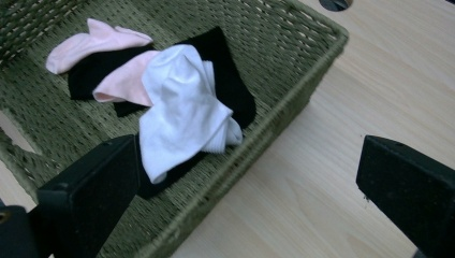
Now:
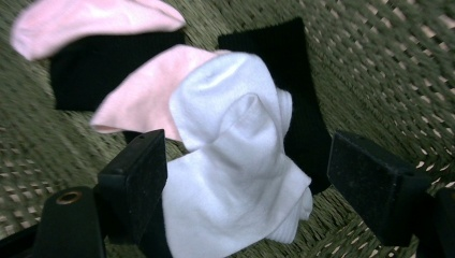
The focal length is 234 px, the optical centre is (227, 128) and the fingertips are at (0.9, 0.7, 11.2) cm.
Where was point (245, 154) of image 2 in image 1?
[183, 90]
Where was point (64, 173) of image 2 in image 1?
[75, 141]
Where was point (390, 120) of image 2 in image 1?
[285, 76]
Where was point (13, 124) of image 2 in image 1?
[42, 115]
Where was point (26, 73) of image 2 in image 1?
[53, 84]
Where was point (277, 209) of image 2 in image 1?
[210, 125]
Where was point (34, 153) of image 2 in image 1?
[55, 131]
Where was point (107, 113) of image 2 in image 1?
[103, 86]
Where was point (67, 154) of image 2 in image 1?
[77, 129]
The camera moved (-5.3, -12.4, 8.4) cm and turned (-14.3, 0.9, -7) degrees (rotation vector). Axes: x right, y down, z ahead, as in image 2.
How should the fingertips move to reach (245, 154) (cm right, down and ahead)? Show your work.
Same point in image 1: (183, 90)
Lens distortion: small
Corrected for the turn = (183, 90) rotated by (14.3, -0.9, 7) degrees = (185, 20)
Disparity in y = 20 - 154 = -134 px
Pixels from centre = 20 - 128 = -108 px
Depth = (focal length × move down - pixels from centre × move ahead) / disparity = (234 × (-12.4) - (-108) × 8.4) / (-134) = (-2901.6 - (-907.2)) / (-134) = -1994.4 / (-134) = 14.9 cm
Right of the camera = (x - centre x) × depth / focal length = (245 - 227) × 14.9 / 234 = 1.1 cm
Down from the camera = (y - centre y) × depth / focal length = (154 - 128) × 14.9 / 234 = 1.7 cm
From the fingertips = (right, down, depth) - fingertips = (1.1, 1.7, 14.9) - (0.9, 0.7, 11.2) = (0.2, 1.0, 3.7) cm
Is that point where the fingertips would close? no
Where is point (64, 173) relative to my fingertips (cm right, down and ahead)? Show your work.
Same point in image 1: (75, 141)
Lens distortion: small
Corrected for the turn = (75, 141) rotated by (14.3, -0.9, 7) degrees = (69, 62)
Disparity in y = 62 - 173 = -111 px
Pixels from centre = 62 - 128 = -66 px
Depth = (focal length × move down - pixels from centre × move ahead) / disparity = (234 × (-12.4) - (-66) × 8.4) / (-111) = (-2901.6 - (-554.4)) / (-111) = -2347.2 / (-111) = 21.1 cm
Right of the camera = (x - centre x) × depth / focal length = (64 - 227) × 21.1 / 234 = -14.7 cm
Down from the camera = (y - centre y) × depth / focal length = (173 - 128) × 21.1 / 234 = 4.1 cm
From the fingertips = (right, down, depth) - fingertips = (-14.7, 4.1, 21.1) - (0.9, 0.7, 11.2) = (-15.6, 3.4, 9.9) cm
Is that point where the fingertips would close? no
